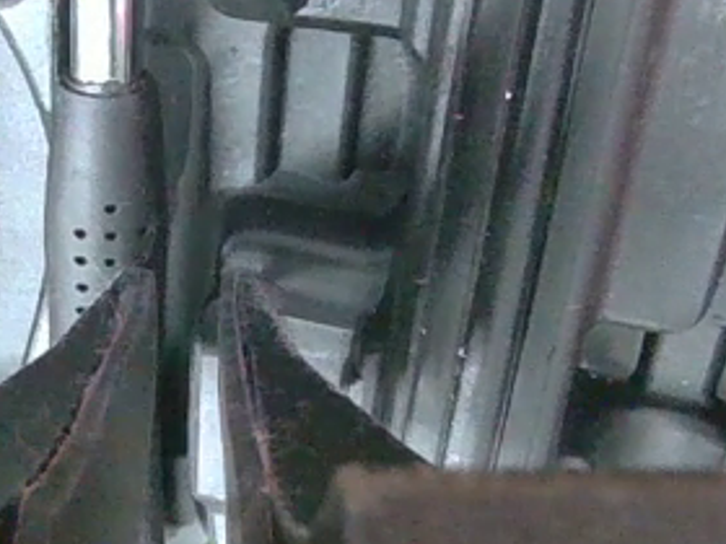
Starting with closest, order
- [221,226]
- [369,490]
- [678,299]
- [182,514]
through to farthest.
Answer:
[369,490], [678,299], [221,226], [182,514]

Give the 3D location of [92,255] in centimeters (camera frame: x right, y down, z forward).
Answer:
(-4.0, -0.2, 14.7)

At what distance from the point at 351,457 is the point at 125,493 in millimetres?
38

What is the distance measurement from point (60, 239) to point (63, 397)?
58mm

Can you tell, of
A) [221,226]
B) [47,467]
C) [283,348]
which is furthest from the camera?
[221,226]

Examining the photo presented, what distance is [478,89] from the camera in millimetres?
126

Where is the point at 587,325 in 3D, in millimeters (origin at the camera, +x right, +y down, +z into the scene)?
(29, 7, 141)

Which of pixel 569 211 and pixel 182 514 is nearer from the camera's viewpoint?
pixel 569 211

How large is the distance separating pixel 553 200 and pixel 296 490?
0.067 metres

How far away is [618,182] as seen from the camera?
0.129 meters

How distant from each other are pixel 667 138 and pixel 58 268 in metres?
0.088

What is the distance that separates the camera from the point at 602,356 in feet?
0.523

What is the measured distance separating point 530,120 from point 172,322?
6.8 centimetres

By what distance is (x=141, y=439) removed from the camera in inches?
5.17

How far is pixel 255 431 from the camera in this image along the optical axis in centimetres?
9.0

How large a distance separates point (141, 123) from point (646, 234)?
6.9 cm

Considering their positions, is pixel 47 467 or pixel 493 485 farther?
pixel 47 467

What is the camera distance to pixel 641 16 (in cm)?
11.7

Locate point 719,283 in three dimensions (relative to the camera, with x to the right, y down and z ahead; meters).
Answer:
(0.046, 0.001, 0.140)

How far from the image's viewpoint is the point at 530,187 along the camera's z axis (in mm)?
131

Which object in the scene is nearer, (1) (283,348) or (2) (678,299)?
(1) (283,348)

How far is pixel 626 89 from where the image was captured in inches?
4.77

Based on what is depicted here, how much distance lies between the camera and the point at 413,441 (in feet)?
0.498
